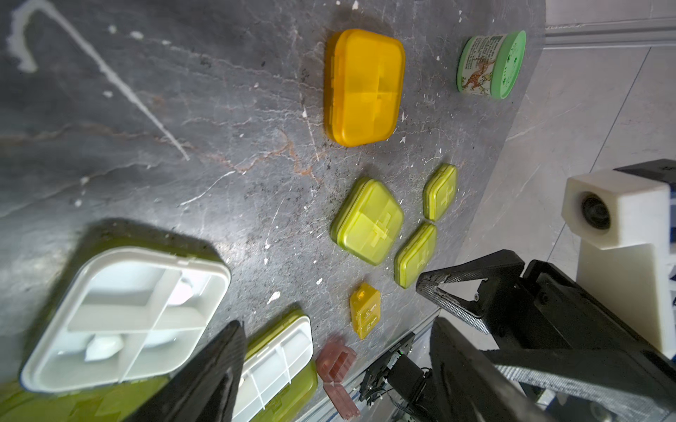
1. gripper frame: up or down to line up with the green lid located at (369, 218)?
Down
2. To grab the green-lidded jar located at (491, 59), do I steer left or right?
Right
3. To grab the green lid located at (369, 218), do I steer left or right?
Right
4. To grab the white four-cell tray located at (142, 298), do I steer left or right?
Left
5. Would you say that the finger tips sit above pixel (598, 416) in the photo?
Yes
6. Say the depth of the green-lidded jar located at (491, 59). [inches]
10.4 inches
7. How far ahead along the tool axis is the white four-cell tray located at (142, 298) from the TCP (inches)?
0.8 inches
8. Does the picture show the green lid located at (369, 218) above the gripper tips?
Yes
